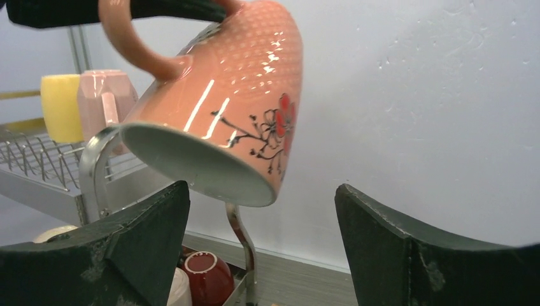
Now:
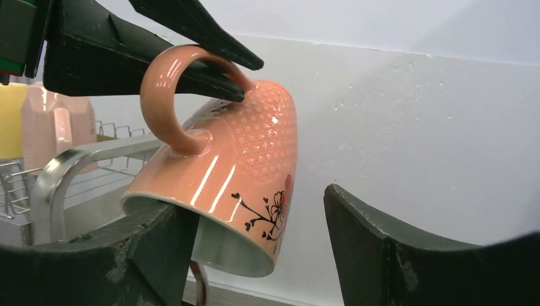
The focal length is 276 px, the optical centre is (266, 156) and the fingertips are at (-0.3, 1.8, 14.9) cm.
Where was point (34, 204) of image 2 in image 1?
[81, 178]
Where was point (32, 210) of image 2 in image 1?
[81, 183]
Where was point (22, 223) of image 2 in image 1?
[75, 194]
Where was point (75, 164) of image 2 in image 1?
[110, 140]
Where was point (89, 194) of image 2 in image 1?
[132, 167]
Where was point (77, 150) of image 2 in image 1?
[112, 128]
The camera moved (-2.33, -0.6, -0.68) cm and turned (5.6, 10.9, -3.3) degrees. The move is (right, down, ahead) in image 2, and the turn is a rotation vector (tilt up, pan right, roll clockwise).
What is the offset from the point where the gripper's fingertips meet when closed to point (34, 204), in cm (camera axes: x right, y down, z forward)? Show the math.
Same point in image 1: (81, 178)
Lens distortion: small
Without the rotation = (81, 178) rotated by (-5.6, -10.9, 3.3) degrees = (-13, 197)
Disparity in x = -13 - 34 = -47 px
Pixels from centre = -13 - 266 = -279 px
Depth = (focal length * move right - pixels from centre * move ahead) / disparity = (276 * (-2.33) - (-279) * (-0.68)) / (-47) = (-643.08 - 189.72) / (-47) = -832.8 / (-47) = 17.7 cm
Right of the camera ≈ -15.1 cm
Down from the camera ≈ 3.1 cm
From the fingertips = (right, down, depth) - fingertips = (-15.1, 3.1, 17.7) - (-0.3, 1.8, 14.9) = (-14.8, 1.3, 2.8) cm
If I closed now, would that point be between the fingertips? no
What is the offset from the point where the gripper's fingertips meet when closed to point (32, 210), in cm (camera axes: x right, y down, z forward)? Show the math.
Same point in image 1: (81, 183)
Lens distortion: small
Without the rotation = (81, 183) rotated by (-5.6, -10.9, 3.3) degrees = (-13, 203)
Disparity in x = -13 - 32 = -45 px
Pixels from centre = -13 - 266 = -279 px
Depth = (focal length * move right - pixels from centre * move ahead) / disparity = (276 * (-2.33) - (-279) * (-0.68)) / (-45) = (-643.08 - 189.72) / (-45) = -832.8 / (-45) = 18.5 cm
Right of the camera ≈ -15.9 cm
Down from the camera ≈ 3.7 cm
From the fingertips = (right, down, depth) - fingertips = (-15.9, 3.7, 18.5) - (-0.3, 1.8, 14.9) = (-15.6, 1.9, 3.6) cm
If I closed now, would that point be between the fingertips? no
